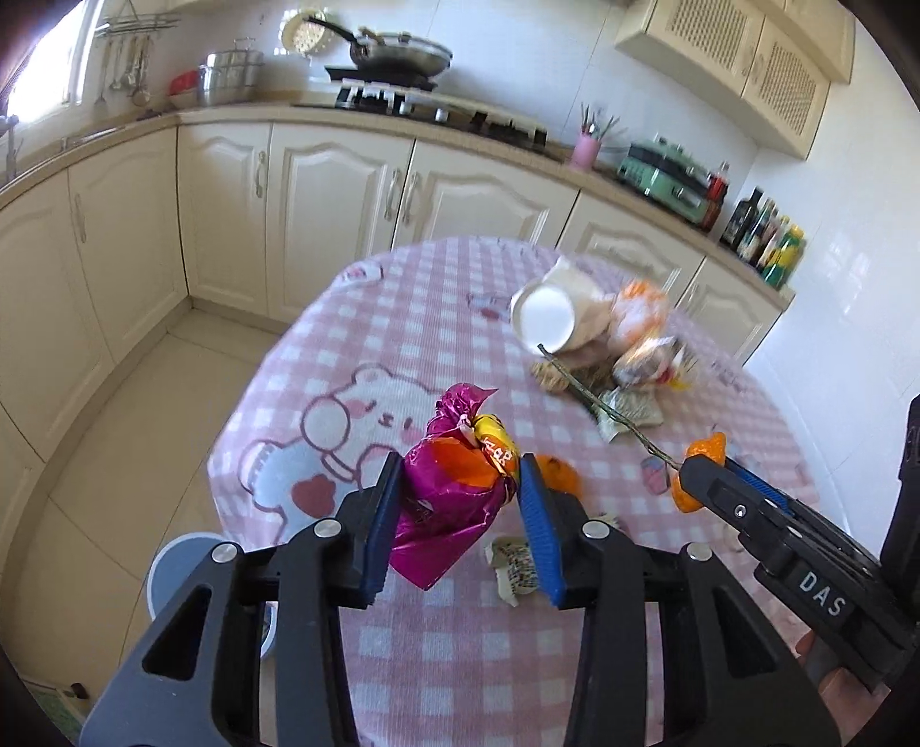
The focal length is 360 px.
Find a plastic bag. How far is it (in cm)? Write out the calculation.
Pixel: (461, 470)
Edges: (404, 457), (497, 512)
Apparent size = sqrt((497 - 404)^2 + (512 - 457)^2) = 108 px
Actual size: about 3.6 cm
Depth = focal length * actual size / apparent size = 360 * 3.6 / 108 = 12.0 cm
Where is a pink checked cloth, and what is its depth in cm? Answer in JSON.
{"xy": [445, 665], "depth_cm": 10.3}
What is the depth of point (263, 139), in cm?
69.1
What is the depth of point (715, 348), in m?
0.397
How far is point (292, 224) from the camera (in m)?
0.870
